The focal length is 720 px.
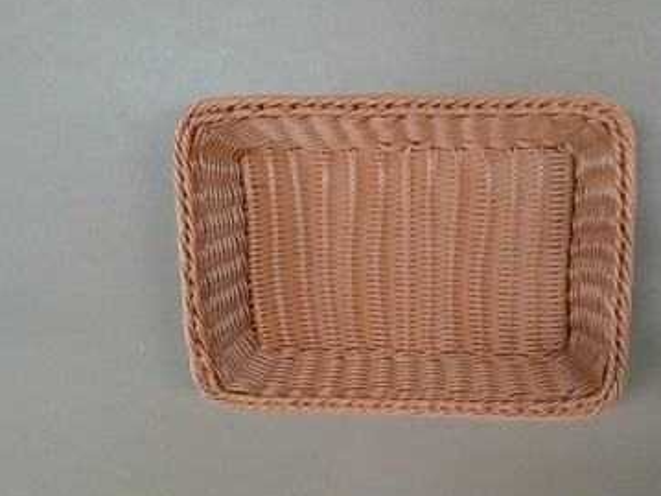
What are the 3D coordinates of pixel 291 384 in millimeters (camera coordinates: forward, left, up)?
(590, 31, -112)

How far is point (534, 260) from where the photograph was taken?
1.893ft

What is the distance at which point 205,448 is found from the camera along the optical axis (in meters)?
0.658

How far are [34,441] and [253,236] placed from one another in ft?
0.954

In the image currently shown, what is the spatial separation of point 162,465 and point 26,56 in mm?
373

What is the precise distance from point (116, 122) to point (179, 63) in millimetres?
74

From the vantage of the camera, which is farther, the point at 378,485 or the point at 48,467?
the point at 48,467

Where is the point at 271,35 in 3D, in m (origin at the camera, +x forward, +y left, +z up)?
(0.596, 0.045, 0.170)

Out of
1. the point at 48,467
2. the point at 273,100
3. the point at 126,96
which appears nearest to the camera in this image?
the point at 273,100

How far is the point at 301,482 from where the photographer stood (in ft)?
2.119

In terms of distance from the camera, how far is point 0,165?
2.145ft

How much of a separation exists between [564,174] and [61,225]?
1.414 feet

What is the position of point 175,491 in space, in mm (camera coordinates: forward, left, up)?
(670, 142, -226)

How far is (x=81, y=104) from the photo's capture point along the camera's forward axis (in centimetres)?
63.3

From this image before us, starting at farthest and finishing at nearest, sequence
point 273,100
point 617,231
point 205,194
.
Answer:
point 205,194 > point 273,100 > point 617,231

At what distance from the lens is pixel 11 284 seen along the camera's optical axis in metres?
0.668

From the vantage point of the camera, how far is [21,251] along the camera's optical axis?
0.662 meters

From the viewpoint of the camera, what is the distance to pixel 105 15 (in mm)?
619

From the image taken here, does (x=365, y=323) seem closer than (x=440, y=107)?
No

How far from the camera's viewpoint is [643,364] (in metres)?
0.575

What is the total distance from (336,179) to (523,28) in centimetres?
19.2

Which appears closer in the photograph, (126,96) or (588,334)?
(588,334)

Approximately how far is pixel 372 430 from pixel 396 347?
3.17 inches
